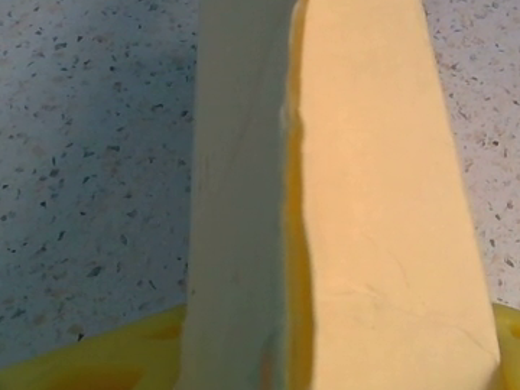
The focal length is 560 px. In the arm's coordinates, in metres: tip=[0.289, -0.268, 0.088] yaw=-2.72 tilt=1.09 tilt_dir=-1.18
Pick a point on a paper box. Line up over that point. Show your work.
Paper box: at (364, 143)
Going straight down, the gripper lands at: (342, 334)
Offset right in the picture ≈ 0.001 m
Offset up in the picture ≈ 0.018 m
Picture right, in the arm's axes = (cos(yaw), sin(yaw)) = (cos(-2.72), sin(-2.72)) = (-0.912, -0.409)
Picture up, in the arm's axes = (-sin(yaw), cos(yaw)) = (0.409, -0.912)
Move = offset right * picture right + offset up * picture up = 0.001 * (-0.912, -0.409) + 0.018 * (0.409, -0.912) = (0.006, -0.017) m
Target = tip + move = (0.289, -0.268) + (0.006, -0.017) = (0.295, -0.285) m
Length of the move = sqrt(0.006^2 + (-0.017)^2) = 0.018 m
Already lined up (within 0.02 m)? 0.018 < 0.02, so yes
